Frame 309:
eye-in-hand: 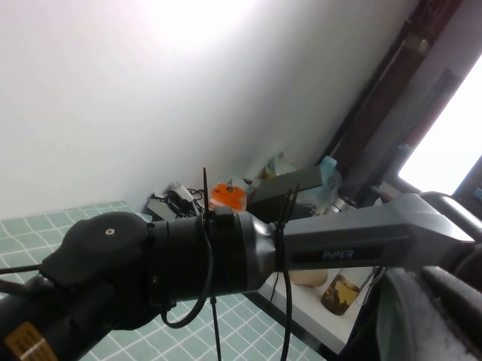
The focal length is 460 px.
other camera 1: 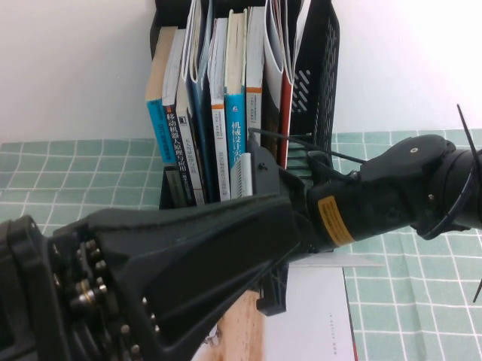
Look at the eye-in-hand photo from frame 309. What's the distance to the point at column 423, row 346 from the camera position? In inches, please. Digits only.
3.1
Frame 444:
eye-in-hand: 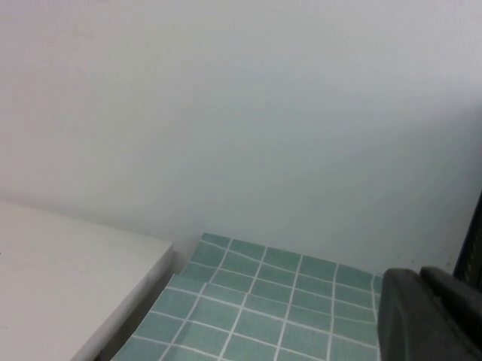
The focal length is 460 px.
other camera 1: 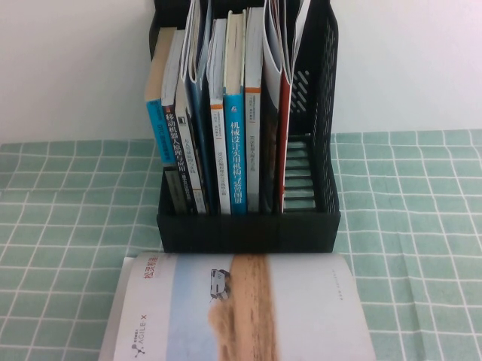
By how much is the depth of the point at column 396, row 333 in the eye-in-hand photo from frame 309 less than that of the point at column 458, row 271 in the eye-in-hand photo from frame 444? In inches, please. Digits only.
15.1
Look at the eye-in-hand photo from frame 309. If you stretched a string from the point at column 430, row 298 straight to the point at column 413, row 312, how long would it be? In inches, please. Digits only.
0.3
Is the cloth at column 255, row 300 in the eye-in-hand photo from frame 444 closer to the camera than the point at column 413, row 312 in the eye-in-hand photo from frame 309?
No.
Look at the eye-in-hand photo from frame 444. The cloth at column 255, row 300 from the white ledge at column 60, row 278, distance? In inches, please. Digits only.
7.5
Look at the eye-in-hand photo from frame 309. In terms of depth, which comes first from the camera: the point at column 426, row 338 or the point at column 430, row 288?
point at column 426, row 338
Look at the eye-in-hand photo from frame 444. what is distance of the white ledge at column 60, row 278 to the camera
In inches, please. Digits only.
17.6
